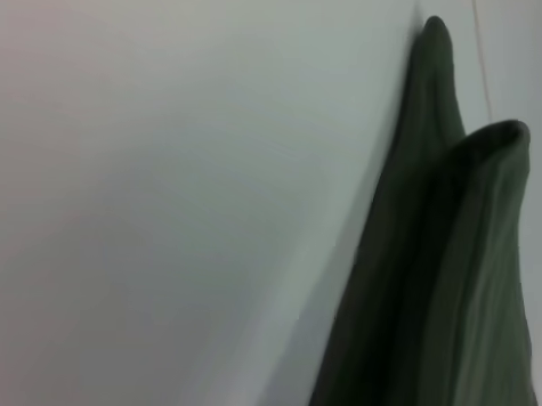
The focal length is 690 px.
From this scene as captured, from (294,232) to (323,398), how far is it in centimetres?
5.1

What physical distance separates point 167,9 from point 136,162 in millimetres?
31

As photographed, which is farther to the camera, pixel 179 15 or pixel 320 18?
pixel 320 18

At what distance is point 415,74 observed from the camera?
0.264 metres

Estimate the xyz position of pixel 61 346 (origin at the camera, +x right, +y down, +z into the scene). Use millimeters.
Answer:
(-33, 23, 112)

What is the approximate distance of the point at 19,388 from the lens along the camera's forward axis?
104mm

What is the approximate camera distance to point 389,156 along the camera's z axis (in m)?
0.245

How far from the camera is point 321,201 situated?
196 mm

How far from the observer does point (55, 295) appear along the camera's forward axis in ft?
0.363

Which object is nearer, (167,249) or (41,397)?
(41,397)

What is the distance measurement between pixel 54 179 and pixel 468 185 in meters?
0.175

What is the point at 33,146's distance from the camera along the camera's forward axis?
108mm

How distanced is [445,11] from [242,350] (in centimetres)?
20.6

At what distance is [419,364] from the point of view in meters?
0.206

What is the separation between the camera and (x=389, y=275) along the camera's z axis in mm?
224

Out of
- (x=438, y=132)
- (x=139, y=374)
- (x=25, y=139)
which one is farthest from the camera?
(x=438, y=132)

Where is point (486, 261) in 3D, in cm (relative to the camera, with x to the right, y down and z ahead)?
(7.4, 2.0, 23.6)

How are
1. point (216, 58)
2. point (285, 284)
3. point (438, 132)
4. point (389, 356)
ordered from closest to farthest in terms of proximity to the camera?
point (216, 58) < point (285, 284) < point (389, 356) < point (438, 132)

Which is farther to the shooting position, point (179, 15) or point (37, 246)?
point (179, 15)

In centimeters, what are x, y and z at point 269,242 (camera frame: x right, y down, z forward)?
(0.0, 1.0, 17.1)

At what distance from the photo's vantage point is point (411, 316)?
0.219 m

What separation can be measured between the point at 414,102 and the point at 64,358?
0.181 m
